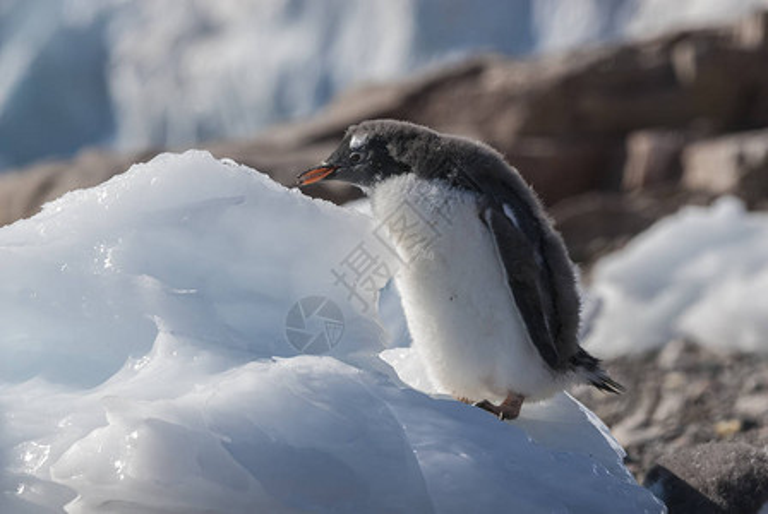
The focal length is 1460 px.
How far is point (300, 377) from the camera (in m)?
1.579
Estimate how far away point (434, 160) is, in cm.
189.7
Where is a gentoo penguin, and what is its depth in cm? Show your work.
Position in the image: (470, 264)
Endpoints: (378, 120), (556, 391)
Size in the image = sqrt((556 - 378)^2 + (391 - 120)^2) = 324 px
True size: about 42.0 cm
Distance from the camera = focal length * true size / size in the image = 1460 * 42.0 / 324 = 189.3 cm
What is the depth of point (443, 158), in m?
1.894
